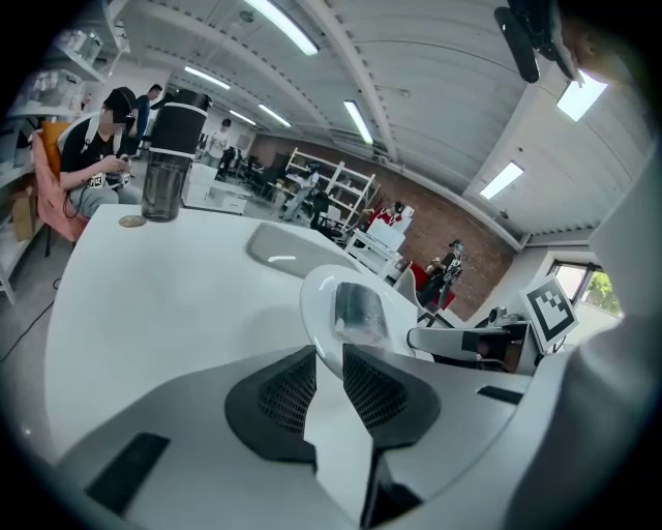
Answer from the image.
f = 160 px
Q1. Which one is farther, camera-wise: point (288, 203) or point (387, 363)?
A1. point (288, 203)

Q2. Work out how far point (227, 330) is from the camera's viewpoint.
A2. 15 cm

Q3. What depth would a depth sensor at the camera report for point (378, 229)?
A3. 202 cm

